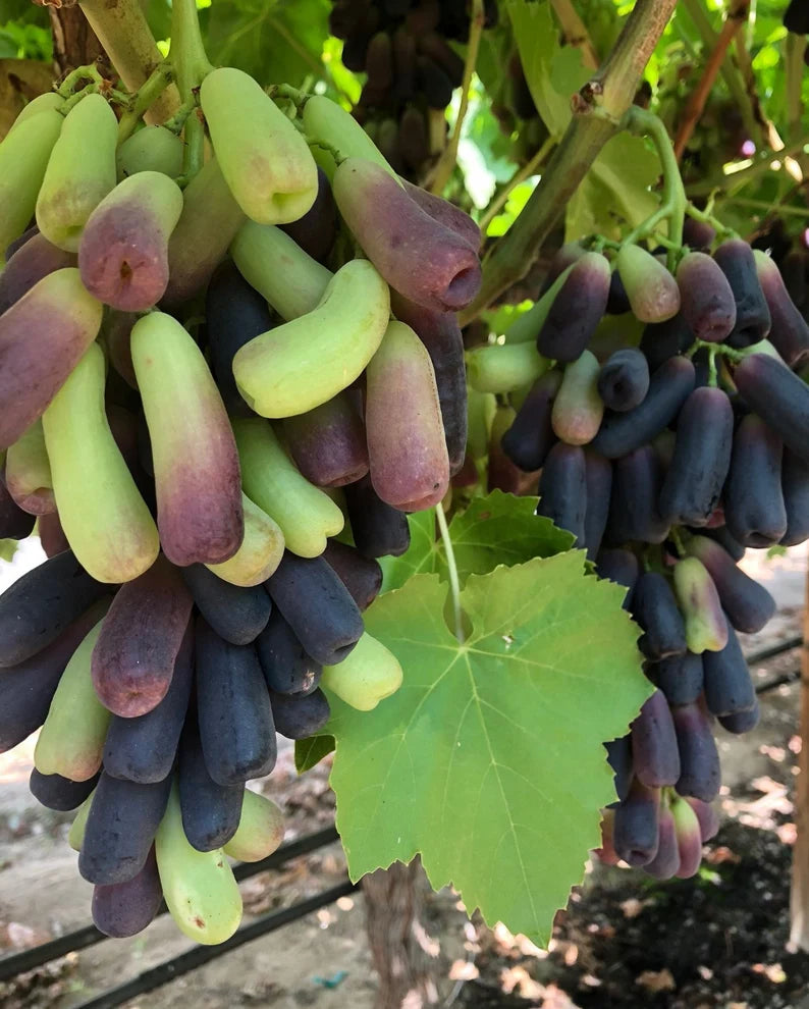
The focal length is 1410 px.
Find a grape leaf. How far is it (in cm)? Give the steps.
Location: (490, 737)
Edge pixels: (438, 887), (560, 553)
Span in the image = sqrt((560 - 438)^2 + (887 - 553)^2) = 356 px
Real span: about 7.8 cm
Depth = focal length * real span / span in the image = 1410 * 7.8 / 356 = 30.9 cm
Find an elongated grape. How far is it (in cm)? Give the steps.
Location: (187, 444)
Edge pixels: (159, 312), (212, 563)
Span in the image = sqrt((212 - 159)^2 + (563 - 312)^2) = 257 px
Real span: about 4.0 cm
Depth = focal length * real span / span in the image = 1410 * 4.0 / 257 = 21.9 cm
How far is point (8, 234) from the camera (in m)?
0.24
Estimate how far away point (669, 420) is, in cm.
32.3
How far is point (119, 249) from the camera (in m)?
0.21
